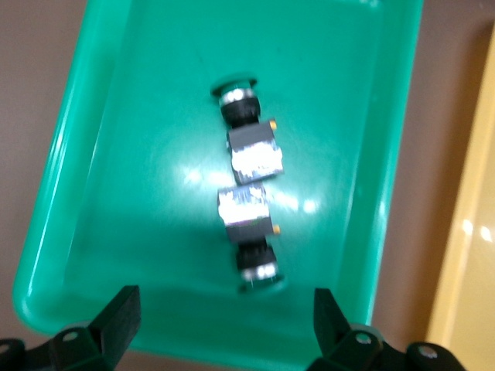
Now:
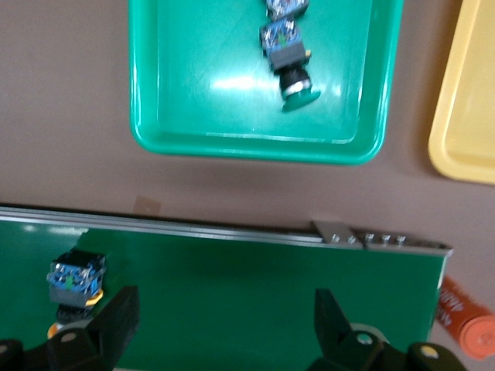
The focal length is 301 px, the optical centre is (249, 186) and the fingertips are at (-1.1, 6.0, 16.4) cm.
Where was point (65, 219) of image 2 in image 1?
out of view
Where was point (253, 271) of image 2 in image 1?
out of view
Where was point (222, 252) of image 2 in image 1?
out of view
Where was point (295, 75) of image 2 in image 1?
[257, 256]
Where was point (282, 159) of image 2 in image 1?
[227, 364]
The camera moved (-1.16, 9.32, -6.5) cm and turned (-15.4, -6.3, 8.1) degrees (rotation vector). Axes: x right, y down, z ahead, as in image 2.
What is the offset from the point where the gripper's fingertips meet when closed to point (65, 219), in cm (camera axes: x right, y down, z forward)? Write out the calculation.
Match in image 1: out of view, so can't triangulate
Depth by eye ~ 27.8 cm
Right of the camera ~ -17.2 cm
Down from the camera ~ 3.0 cm
From the fingertips = (right, down, depth) - fingertips = (-17.2, 3.0, 27.8) - (-1.1, 6.0, 16.4) = (-16.1, -3.0, 11.4) cm
Between the fingers? no
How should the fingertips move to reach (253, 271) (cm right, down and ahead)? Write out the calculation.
Match in image 1: out of view, so can't triangulate
Depth by eye ~ 27.1 cm
Right of the camera = (x - centre x) * depth / focal length = (253 - 249) * 27.1 / 301 = 0.4 cm
Down from the camera = (y - centre y) * depth / focal length = (271 - 186) * 27.1 / 301 = 7.7 cm
From the fingertips = (right, down, depth) - fingertips = (0.4, 7.7, 27.1) - (-1.1, 6.0, 16.4) = (1.5, 1.7, 10.7) cm
Between the fingers? no
